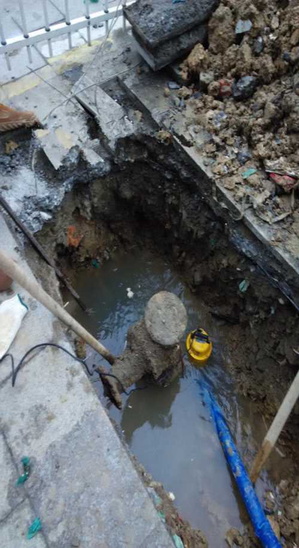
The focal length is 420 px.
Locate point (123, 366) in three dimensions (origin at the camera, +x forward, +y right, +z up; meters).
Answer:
(3.66, -0.22, -0.80)

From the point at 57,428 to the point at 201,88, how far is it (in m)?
3.47

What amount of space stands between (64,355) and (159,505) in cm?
126

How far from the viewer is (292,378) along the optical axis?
3.87 meters

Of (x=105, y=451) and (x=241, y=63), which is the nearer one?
(x=105, y=451)

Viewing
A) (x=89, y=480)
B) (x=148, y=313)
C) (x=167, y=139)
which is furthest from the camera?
(x=167, y=139)

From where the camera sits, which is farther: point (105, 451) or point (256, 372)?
point (256, 372)

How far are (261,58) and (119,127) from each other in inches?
59.1

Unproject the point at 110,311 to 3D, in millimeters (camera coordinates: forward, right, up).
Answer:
(4633, -427, -407)

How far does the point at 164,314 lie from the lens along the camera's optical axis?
3482 mm

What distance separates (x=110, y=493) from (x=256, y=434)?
1.81m

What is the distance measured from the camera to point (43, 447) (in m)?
2.89

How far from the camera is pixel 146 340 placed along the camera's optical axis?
3.60 meters

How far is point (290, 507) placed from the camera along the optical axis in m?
3.54

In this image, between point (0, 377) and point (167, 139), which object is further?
point (167, 139)

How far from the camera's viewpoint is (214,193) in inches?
153

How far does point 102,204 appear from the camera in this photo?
459cm

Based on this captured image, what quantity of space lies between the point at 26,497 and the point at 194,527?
1.61m

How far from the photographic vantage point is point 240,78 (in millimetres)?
4156

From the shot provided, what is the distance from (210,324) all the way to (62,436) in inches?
86.0

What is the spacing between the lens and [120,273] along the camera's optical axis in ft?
16.0

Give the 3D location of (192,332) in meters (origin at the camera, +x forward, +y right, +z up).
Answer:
(4.33, 0.44, -0.59)

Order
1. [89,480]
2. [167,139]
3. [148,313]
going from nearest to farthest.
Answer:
[89,480]
[148,313]
[167,139]
